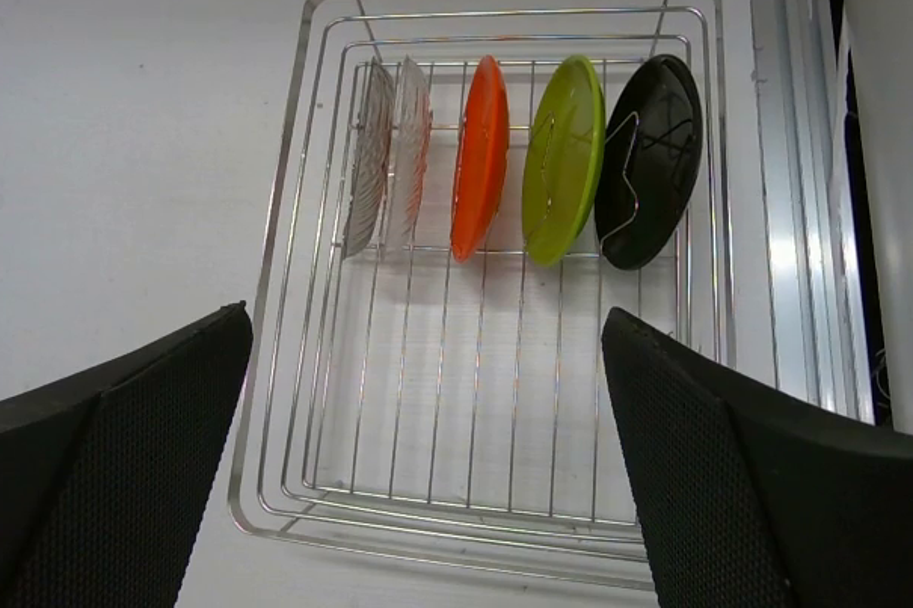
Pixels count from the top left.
**Name the object, the black plate seen at 663,162 or the rack seen at 427,423, that is closer to the gripper's fingertips.**
The black plate.

**The orange plate seen at 482,162 is the destination. Which way should the black plate seen at 663,162 be pushed: left or right?**
Left.

**What horizontal direction, left or right, takes the green plate seen at 565,151 to the rack seen at 427,423 in this picture?**
Left.

